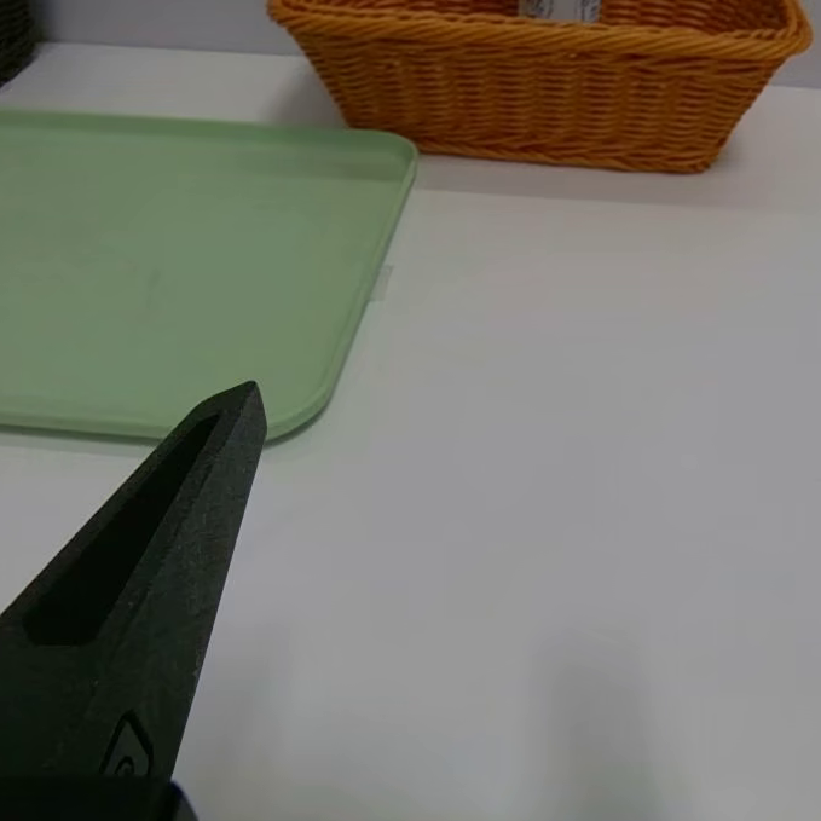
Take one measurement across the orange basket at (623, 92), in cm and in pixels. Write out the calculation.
True size ≈ 24.6 cm
Opposite edges: (325, 86), (763, 86)
Size in the image = 763 − 325 = 438 px
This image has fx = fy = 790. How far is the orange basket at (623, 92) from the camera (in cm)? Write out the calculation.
Depth = focal length × true size ÷ size in the image = 790 × 24.6 ÷ 438 = 44.4 cm
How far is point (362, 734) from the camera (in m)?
0.220
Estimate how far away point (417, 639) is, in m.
0.242
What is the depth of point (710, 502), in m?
0.286
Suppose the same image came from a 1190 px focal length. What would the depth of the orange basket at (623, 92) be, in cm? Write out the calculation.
Depth = focal length × true size ÷ size in the image = 1190 × 24.6 ÷ 438 = 66.8 cm
